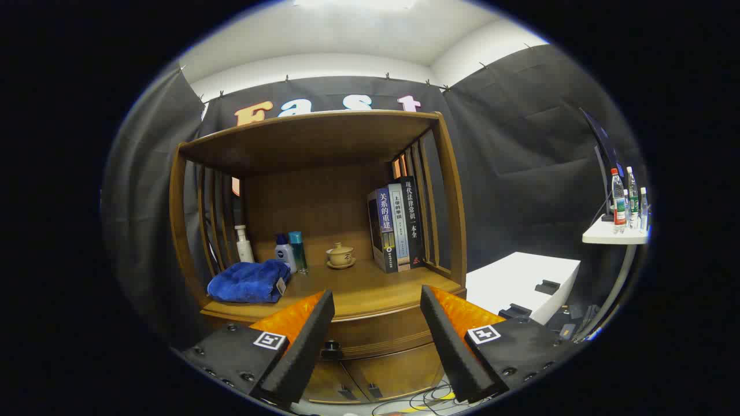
(1) Report the depth value at the spot at pixel [219, 249]. Measure in millimetres. Digits only.
Solution: 366
(2) Find the distance between the spot at pixel [288, 180] and the camera. Measure in millimetres. Digits only.
Solution: 621
(3) Please tell me the depth of the spot at pixel [240, 238] as seen from the camera. Measure in millimetres. Digits only.
Solution: 475
(4) For this image, determine the depth of the spot at pixel [277, 234]. Measure in millimetres. Digits only.
Solution: 542
(5) depth from camera for the spot at pixel [425, 340]
Measure in millimetres. Digits only.
Solution: 303
